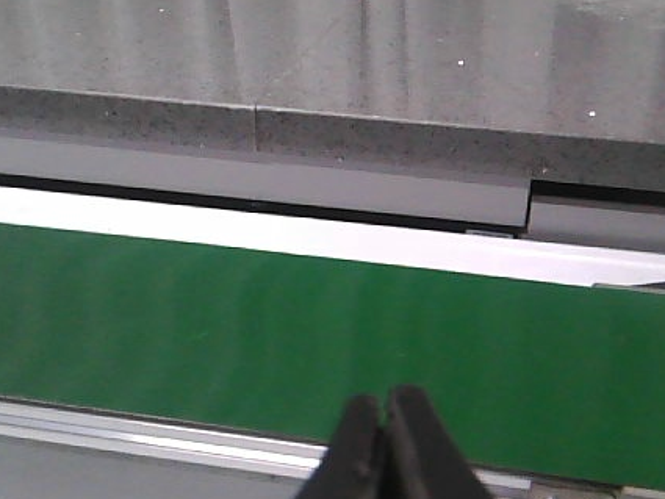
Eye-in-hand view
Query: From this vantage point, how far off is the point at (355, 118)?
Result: Approximately 58.9 centimetres.
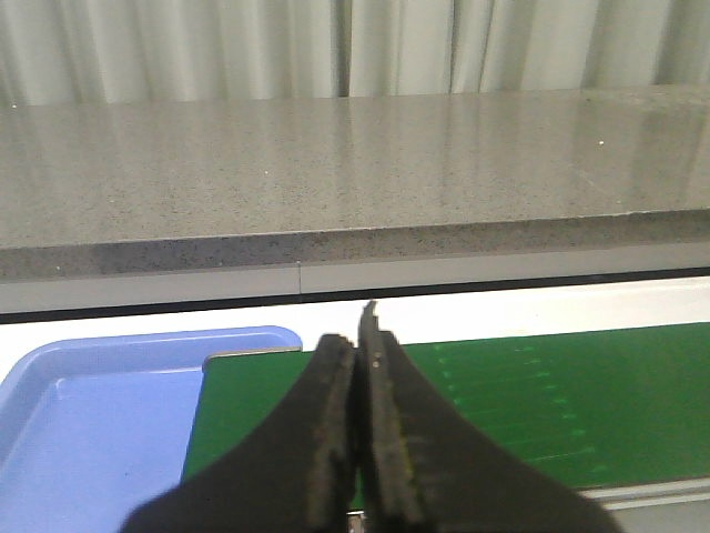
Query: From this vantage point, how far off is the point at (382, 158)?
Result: Approximately 80.2 centimetres.
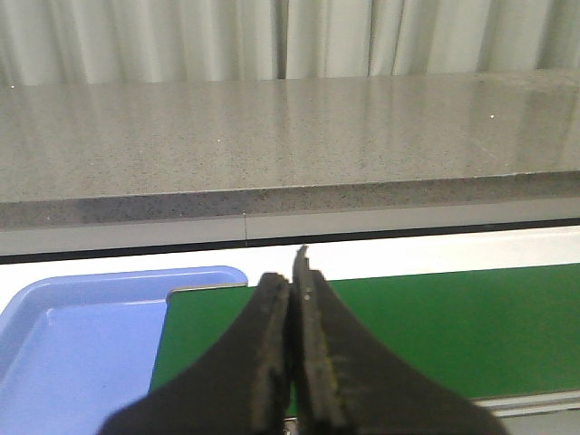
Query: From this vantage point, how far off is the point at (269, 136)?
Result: Approximately 77.3 centimetres.
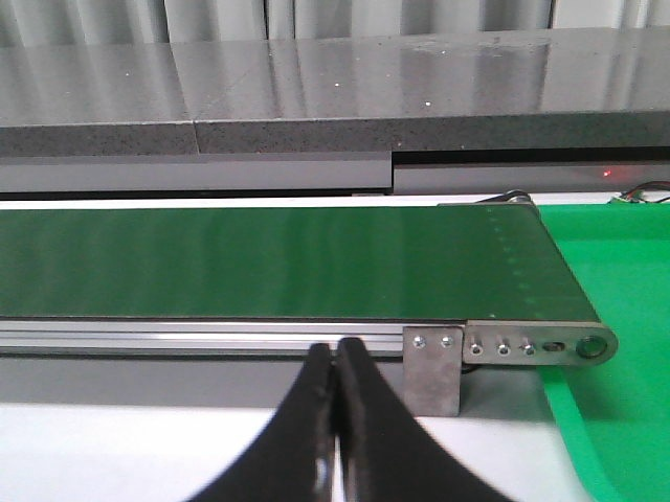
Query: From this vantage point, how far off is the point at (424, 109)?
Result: Approximately 57.5 centimetres.
